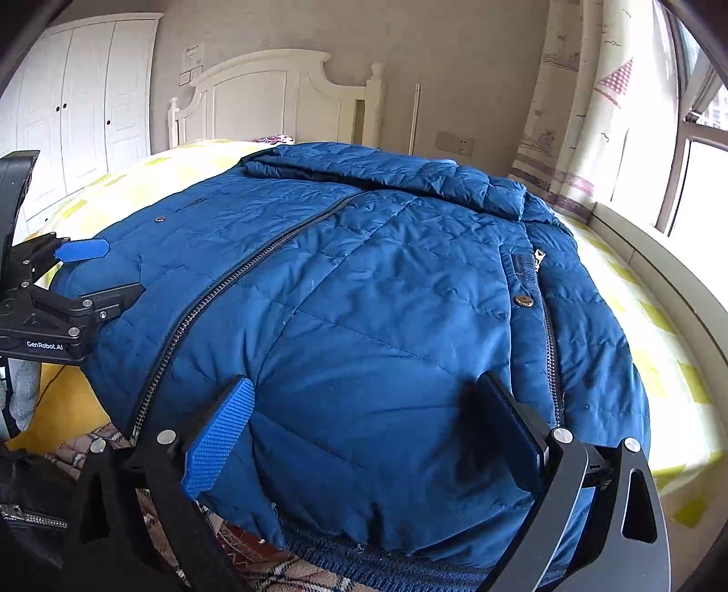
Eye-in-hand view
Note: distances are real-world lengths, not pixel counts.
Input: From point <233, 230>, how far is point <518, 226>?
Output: It's about 27.7 cm.
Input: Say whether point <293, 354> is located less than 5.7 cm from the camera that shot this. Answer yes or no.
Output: No
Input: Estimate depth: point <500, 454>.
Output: 8.8 cm.
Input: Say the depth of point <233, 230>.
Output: Its depth is about 20.3 cm.
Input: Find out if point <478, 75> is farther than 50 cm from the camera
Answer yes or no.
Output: Yes
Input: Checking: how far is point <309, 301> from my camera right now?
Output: Somewhere near 14.0 cm.
